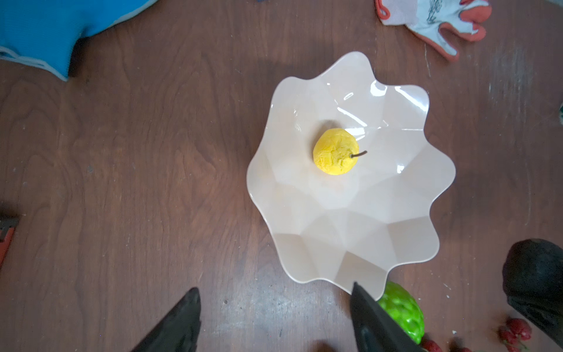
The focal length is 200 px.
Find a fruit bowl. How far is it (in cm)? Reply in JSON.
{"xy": [350, 225], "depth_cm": 27.0}
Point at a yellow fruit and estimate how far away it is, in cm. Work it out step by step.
Position in the image: (337, 144)
Endpoints: (319, 139), (353, 165)
Apparent size = √((353 - 319)² + (165 - 139)²) = 43 px
Physical size ≈ 5.2 cm
Distance from the camera = focal length × physical size / apparent size = 200 × 5.2 / 43 = 24.2 cm
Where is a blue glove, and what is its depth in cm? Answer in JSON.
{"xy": [79, 17], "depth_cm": 20.2}
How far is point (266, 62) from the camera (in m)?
0.26
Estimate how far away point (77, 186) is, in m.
0.21
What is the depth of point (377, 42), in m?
0.30
